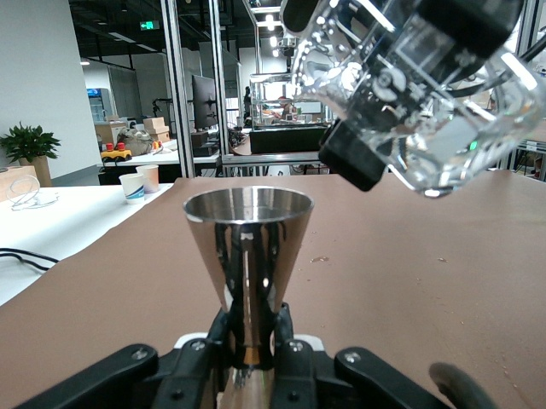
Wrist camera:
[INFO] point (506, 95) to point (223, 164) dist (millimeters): 1691
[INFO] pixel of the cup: (426, 111)
